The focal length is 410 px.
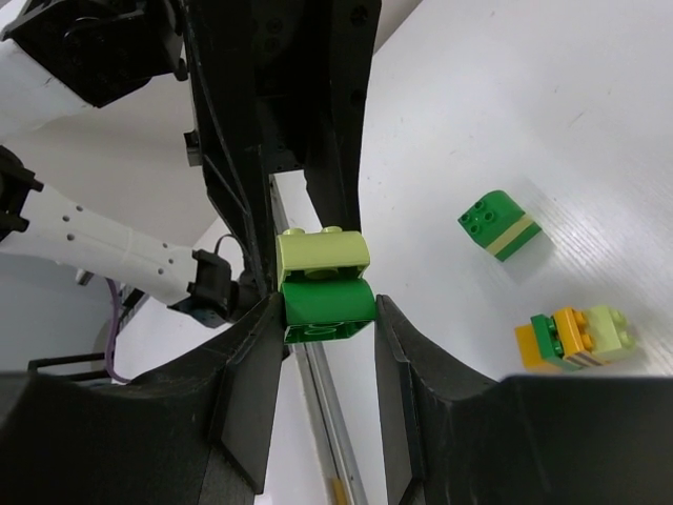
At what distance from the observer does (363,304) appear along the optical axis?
14.3 centimetres

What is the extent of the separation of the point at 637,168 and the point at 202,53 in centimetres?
35.7

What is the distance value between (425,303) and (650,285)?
201 mm

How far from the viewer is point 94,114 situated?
0.642 metres

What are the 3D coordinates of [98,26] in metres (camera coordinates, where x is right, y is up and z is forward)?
(-0.127, 0.115, 0.210)

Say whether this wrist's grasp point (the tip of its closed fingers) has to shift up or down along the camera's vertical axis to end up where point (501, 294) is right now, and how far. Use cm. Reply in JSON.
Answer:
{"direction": "down", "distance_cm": 2.3}

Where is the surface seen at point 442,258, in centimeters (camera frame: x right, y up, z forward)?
(10.5, -0.9, 44.8)

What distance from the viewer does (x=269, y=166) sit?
0.603 ft

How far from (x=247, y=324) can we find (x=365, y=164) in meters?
0.511

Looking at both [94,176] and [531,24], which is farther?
[94,176]

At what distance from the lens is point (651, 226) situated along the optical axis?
1.055ft

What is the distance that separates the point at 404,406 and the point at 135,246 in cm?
47.0

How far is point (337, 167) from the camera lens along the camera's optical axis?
0.177 metres

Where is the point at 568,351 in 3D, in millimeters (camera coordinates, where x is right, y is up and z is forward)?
(152, -70, 280)

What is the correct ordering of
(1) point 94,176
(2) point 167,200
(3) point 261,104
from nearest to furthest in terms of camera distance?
(3) point 261,104, (1) point 94,176, (2) point 167,200

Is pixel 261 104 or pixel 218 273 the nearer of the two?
pixel 261 104

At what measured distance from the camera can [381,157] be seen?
22.74 inches

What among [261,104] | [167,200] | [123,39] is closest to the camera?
[261,104]

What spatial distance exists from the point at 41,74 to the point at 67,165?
1.797 feet

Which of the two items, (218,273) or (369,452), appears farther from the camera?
(218,273)

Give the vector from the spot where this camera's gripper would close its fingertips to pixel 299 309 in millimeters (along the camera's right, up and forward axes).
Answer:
(-10, -1, -10)

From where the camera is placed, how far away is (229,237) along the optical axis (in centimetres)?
79.9

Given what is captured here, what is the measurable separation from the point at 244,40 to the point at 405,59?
535 millimetres

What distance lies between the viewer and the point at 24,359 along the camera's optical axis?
2237mm

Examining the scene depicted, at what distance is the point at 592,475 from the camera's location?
1.14 inches

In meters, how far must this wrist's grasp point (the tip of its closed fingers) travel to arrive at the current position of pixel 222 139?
0.074

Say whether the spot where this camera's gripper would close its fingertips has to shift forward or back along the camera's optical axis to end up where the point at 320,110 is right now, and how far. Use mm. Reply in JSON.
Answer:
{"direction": "forward", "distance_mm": 26}
